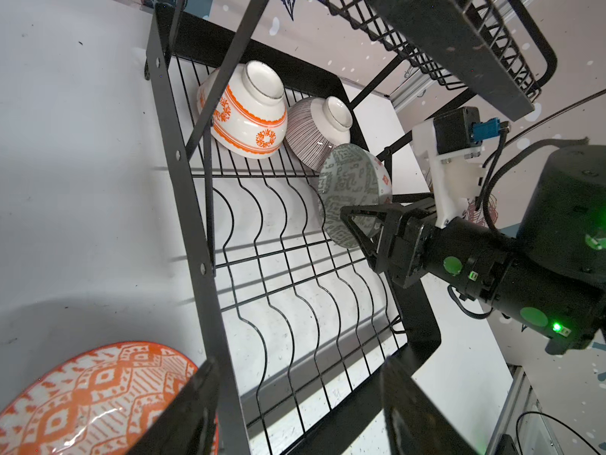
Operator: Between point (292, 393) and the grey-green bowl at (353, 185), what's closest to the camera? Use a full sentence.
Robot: Comparing point (292, 393) with the grey-green bowl at (353, 185), the nearer to the camera is point (292, 393).
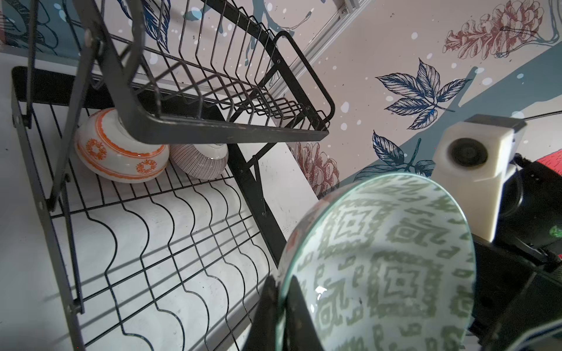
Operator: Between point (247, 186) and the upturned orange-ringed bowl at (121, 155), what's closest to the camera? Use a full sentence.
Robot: Comparing point (247, 186) with the upturned orange-ringed bowl at (121, 155), the nearer to the camera is the upturned orange-ringed bowl at (121, 155).
